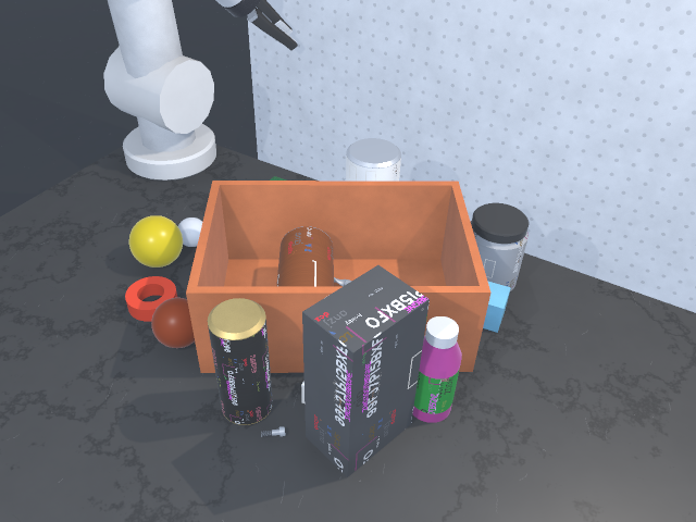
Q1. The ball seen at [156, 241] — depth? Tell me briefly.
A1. 0.793 m from the camera.

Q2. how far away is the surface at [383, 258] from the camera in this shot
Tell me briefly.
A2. Roughly 0.856 m from the viewpoint.

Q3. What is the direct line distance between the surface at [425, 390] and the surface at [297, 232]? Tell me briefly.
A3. Just about 0.256 m.

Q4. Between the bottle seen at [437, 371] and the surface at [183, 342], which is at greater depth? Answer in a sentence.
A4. The surface at [183, 342] is further away.

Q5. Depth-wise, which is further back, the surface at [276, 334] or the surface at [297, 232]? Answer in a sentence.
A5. The surface at [297, 232] is deeper.

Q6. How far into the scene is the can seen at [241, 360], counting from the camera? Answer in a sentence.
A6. Its depth is about 0.588 m.

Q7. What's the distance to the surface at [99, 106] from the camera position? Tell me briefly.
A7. Looks like 2.628 m.

